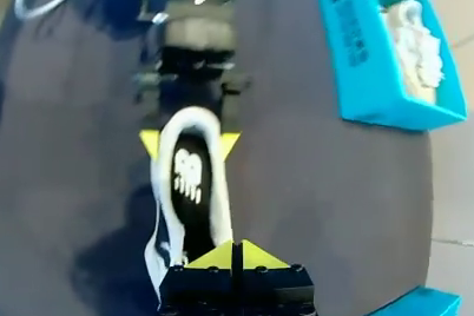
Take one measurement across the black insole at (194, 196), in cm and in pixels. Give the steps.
Real span ≈ 3.7 cm
Edge pixels: (171, 197), (209, 196)
Apparent span = √((209 - 171)² + (197 - 196)²) = 38 px
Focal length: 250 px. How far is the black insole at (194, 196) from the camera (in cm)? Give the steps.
Distance from the camera = focal length · real span / apparent span = 250 · 3.7 / 38 = 24.3 cm
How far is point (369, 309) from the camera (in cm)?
39.2
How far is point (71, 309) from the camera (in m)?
0.24
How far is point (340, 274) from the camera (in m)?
0.38
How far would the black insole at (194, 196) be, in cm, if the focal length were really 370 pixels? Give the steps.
Distance from the camera = focal length · real span / apparent span = 370 · 3.7 / 38 = 36.0 cm
